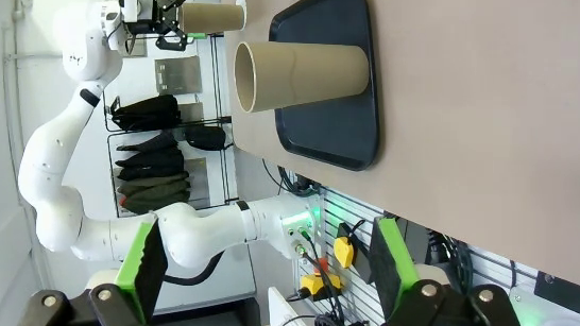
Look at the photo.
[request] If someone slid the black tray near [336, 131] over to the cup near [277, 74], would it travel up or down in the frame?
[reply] Up
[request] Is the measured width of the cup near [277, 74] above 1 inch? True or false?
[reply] True
